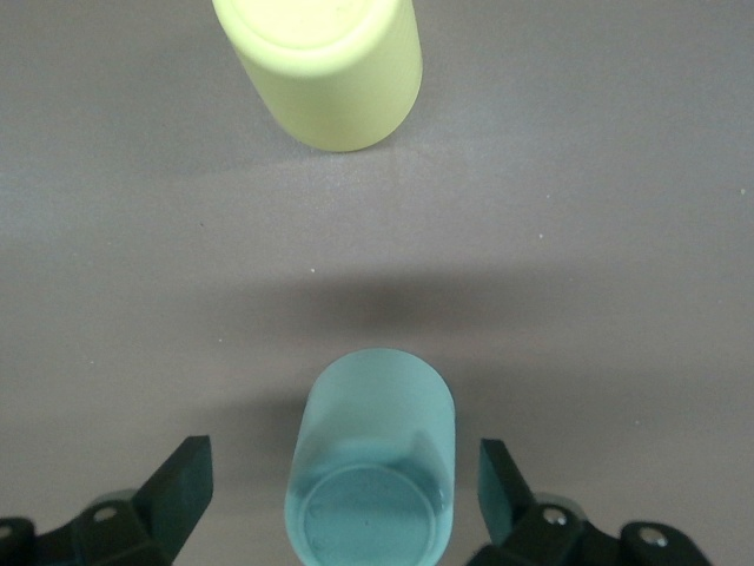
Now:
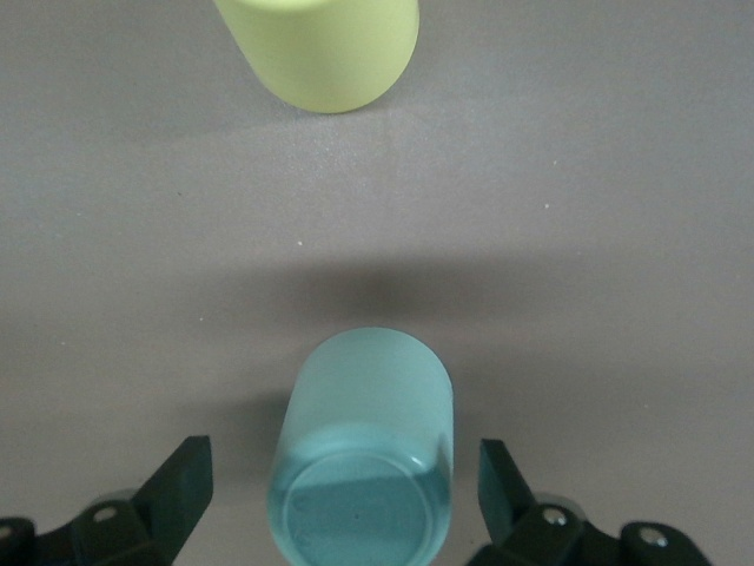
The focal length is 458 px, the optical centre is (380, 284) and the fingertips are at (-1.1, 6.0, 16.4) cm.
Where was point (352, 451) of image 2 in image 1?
[361, 464]
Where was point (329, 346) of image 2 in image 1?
[340, 364]
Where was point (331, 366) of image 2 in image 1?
[343, 384]
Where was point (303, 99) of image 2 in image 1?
[316, 139]
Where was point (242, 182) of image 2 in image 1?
[259, 214]
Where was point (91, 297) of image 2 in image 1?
[118, 319]
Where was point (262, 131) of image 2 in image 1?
[278, 168]
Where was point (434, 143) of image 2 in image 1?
[436, 178]
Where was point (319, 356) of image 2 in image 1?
[331, 375]
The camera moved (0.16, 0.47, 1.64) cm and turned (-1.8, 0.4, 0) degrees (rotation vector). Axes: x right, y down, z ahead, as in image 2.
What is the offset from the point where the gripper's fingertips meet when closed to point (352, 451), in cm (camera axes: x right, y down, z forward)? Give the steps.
Match in image 1: (361, 464)
Lens distortion: small
With the camera's turn undone = (361, 464) rotated by (1.8, -0.4, 0) degrees = (358, 448)
Parallax in x = 358 - 352 = 6 px, too small to triangulate
Depth: about 12.4 cm
Right of the camera = (x - centre x) * depth / focal length = (352 - 380) * 12.4 / 458 = -0.8 cm
Down from the camera = (y - centre y) * depth / focal length = (451 - 284) * 12.4 / 458 = 4.5 cm
From the fingertips = (right, down, depth) - fingertips = (-0.8, 4.5, 12.4) - (-1.1, 6.0, 16.4) = (0.3, -1.5, -4.0) cm
Is that point where the fingertips would close? no
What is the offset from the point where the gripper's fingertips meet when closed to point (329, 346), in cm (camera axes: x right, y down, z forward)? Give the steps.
Match in image 1: (340, 364)
Lens distortion: small
With the camera's turn undone = (340, 364) rotated by (1.8, -0.4, 0) degrees = (337, 349)
Parallax in x = 337 - 329 = 8 px, too small to triangulate
Depth: about 19.8 cm
Right of the camera = (x - centre x) * depth / focal length = (329 - 380) * 19.8 / 458 = -2.2 cm
Down from the camera = (y - centre y) * depth / focal length = (346 - 284) * 19.8 / 458 = 2.7 cm
From the fingertips = (right, down, depth) - fingertips = (-2.2, 2.7, 19.8) - (-1.1, 6.0, 16.4) = (-1.1, -3.3, 3.4) cm
Is that point where the fingertips would close? no
